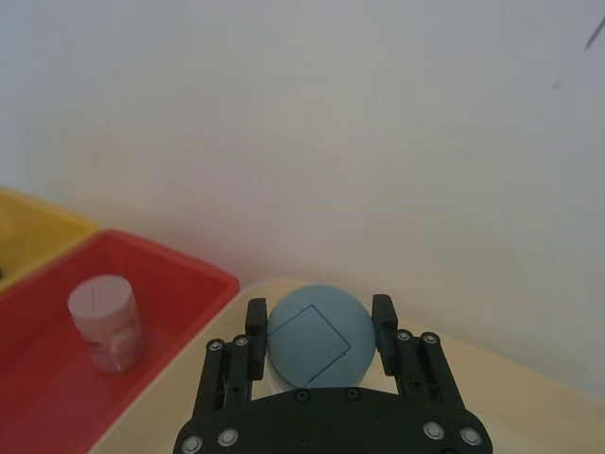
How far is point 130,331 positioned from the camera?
0.357 meters

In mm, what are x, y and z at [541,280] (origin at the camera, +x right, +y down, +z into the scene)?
(204, 46, 317)

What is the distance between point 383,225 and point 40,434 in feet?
1.155

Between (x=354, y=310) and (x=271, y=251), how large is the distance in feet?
0.931

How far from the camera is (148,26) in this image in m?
0.368

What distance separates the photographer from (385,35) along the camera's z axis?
270 millimetres

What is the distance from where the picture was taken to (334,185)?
0.352 metres

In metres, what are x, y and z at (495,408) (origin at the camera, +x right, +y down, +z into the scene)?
(0.168, 0.159, 0.323)

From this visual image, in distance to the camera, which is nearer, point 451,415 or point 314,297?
point 451,415

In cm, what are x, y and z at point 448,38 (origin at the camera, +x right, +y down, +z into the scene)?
(9.9, -12.9, 25.2)

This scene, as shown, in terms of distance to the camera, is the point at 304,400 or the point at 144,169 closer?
the point at 304,400

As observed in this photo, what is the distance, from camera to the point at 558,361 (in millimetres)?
352

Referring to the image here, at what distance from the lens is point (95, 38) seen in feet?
1.306

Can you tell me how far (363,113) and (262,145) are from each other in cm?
11.5

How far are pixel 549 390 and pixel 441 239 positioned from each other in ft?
0.471

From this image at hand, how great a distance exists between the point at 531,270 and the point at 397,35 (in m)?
0.223

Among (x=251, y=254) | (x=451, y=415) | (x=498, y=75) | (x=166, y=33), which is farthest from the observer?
(x=251, y=254)

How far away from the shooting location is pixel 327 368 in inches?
5.90

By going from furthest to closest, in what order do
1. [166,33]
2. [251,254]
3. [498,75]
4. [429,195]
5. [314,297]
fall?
[251,254]
[166,33]
[429,195]
[498,75]
[314,297]

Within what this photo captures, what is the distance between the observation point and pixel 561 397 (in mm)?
288

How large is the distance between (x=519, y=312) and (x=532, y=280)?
0.128 ft

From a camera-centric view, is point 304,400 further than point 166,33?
No

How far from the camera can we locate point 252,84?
1.134ft
